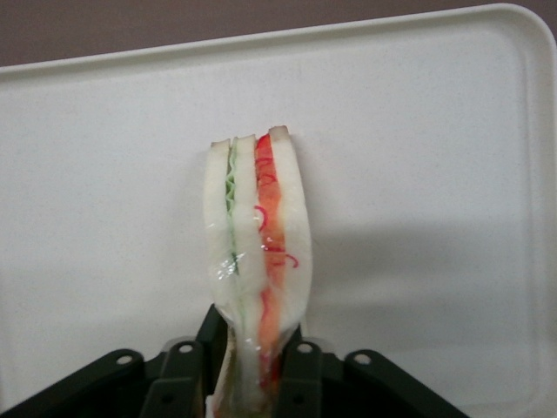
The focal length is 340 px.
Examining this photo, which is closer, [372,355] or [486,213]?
[372,355]

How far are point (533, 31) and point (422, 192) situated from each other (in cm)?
11.2

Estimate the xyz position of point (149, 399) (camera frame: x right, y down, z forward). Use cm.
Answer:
(-3.4, 4.8, 8.6)

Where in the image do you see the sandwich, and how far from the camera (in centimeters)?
[258, 235], 13.3 centimeters

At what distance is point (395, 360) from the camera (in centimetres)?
22.1

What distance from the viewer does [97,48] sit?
0.210 metres

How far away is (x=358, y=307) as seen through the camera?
0.716ft

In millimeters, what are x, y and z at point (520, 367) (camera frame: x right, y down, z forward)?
(156, 100, 219)

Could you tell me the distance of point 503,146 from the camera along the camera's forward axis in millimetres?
207

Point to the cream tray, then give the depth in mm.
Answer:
(418,174), 210 mm

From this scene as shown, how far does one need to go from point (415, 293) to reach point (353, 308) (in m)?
0.041

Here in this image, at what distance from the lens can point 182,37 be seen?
0.680 ft

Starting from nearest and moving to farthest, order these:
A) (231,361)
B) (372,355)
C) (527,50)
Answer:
(372,355) < (231,361) < (527,50)

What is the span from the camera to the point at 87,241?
8.60 inches

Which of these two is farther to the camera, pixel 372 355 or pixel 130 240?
pixel 130 240

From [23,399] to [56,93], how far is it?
205mm

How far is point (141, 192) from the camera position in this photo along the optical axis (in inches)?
8.46

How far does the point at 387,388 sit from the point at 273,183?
8.5cm

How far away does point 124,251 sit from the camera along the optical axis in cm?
21.9
